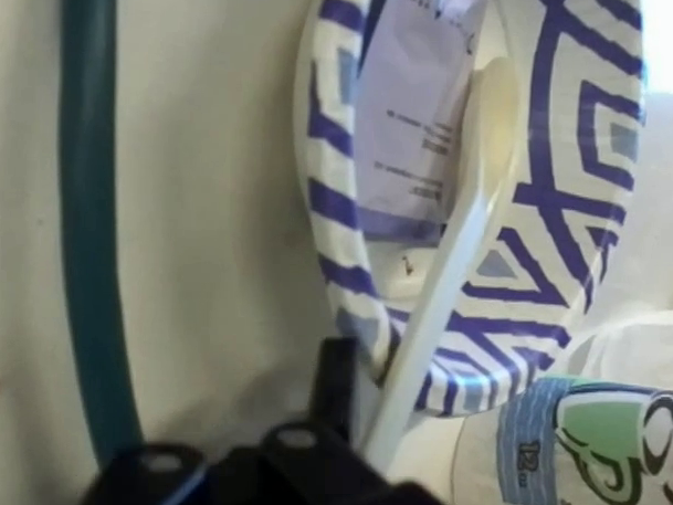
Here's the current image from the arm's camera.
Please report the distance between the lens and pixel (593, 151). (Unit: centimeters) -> 24.5 centimeters.
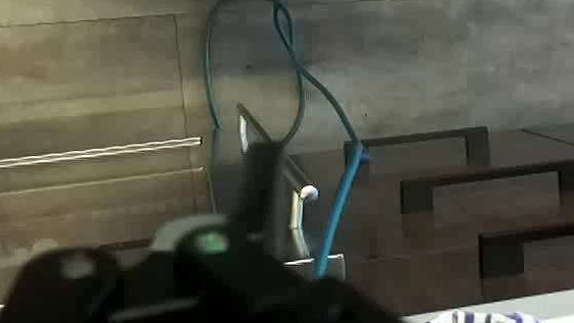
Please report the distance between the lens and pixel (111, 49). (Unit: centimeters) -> 121.6 centimeters.
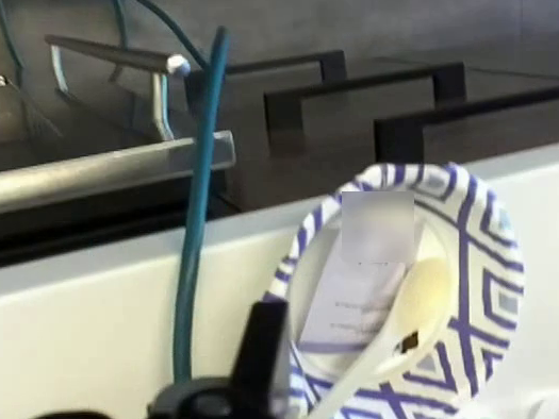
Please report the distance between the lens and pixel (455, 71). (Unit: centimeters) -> 78.0 centimeters.
